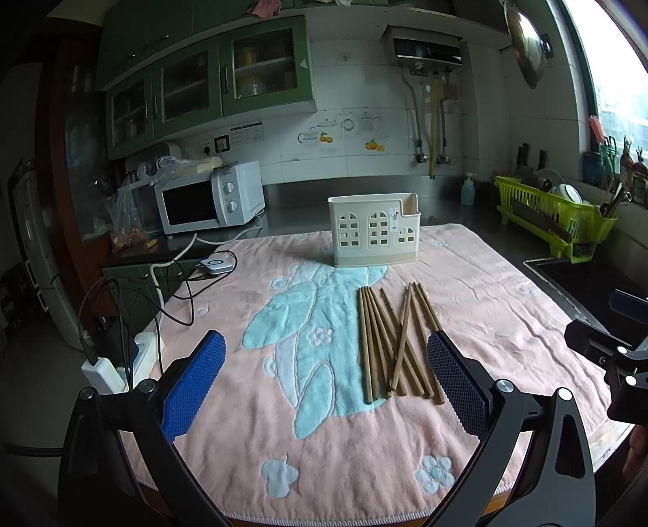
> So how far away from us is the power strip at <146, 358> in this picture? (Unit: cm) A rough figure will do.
28 cm.
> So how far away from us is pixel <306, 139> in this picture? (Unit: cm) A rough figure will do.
115 cm.
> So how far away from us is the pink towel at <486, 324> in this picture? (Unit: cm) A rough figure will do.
33 cm.
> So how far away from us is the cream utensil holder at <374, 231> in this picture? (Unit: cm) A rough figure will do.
51 cm.
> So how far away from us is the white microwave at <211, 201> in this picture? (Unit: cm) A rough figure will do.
92 cm.
